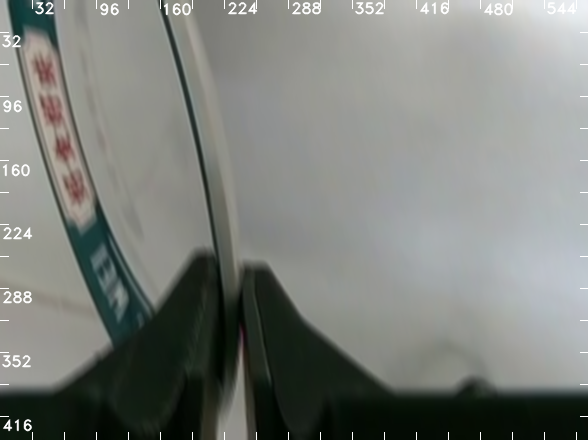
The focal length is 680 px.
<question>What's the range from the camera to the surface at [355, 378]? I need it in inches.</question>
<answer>I'd say 3.3 inches.</answer>
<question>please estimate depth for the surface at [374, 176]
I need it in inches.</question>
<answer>Approximately 14.9 inches.</answer>
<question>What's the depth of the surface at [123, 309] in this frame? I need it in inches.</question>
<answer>Depth: 9.6 inches.</answer>
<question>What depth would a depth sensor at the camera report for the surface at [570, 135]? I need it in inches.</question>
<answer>The depth is 13.7 inches.</answer>
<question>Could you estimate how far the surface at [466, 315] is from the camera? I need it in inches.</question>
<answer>15.3 inches.</answer>
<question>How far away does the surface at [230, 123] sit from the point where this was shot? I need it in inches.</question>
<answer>15.2 inches or so.</answer>
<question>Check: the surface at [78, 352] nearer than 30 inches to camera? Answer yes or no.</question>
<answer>yes</answer>
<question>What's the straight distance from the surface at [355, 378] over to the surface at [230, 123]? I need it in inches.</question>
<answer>Around 12.4 inches.</answer>
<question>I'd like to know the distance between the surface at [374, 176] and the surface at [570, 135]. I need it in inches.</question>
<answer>roughly 3.9 inches</answer>
